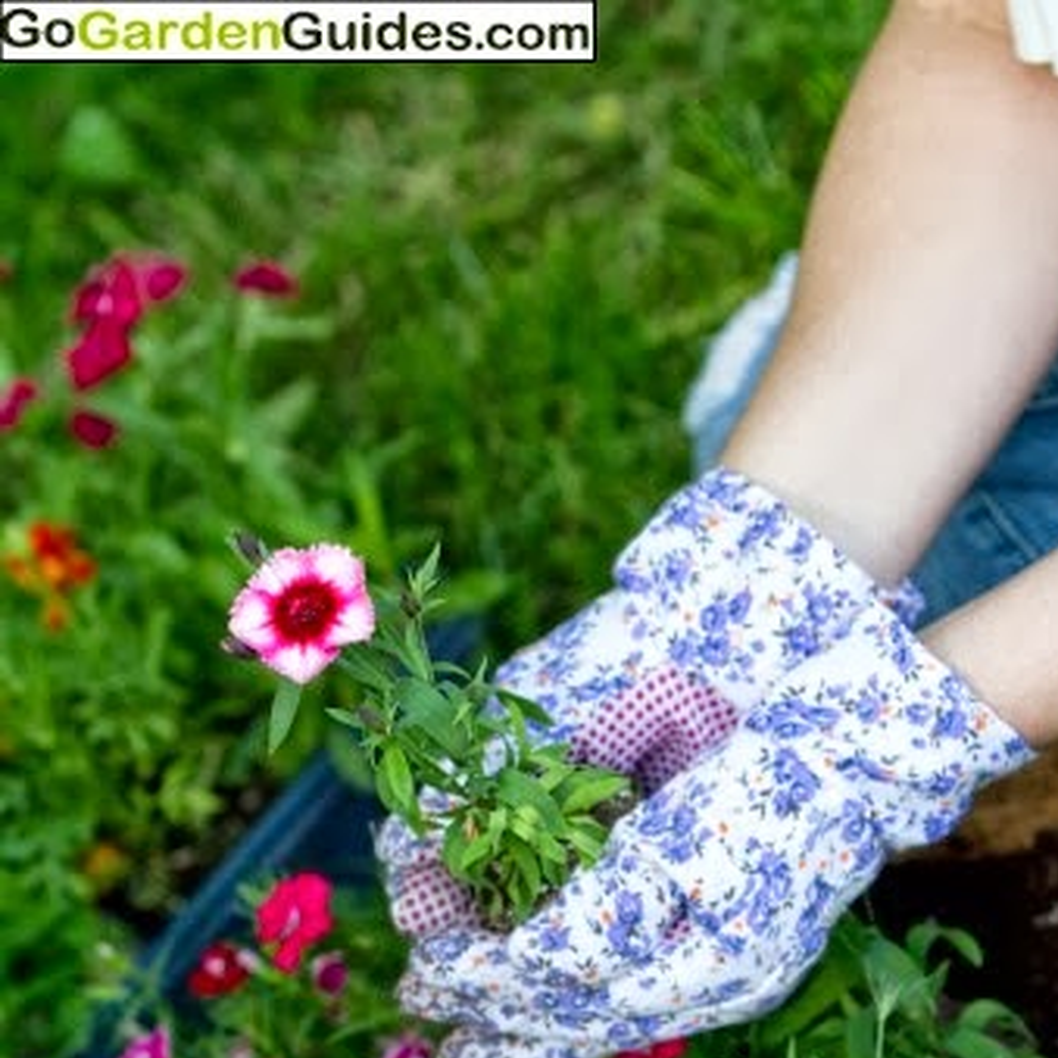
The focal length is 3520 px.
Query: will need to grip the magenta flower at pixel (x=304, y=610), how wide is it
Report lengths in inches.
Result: 1.5 in
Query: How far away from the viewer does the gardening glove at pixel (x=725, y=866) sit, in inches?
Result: 42.3 in
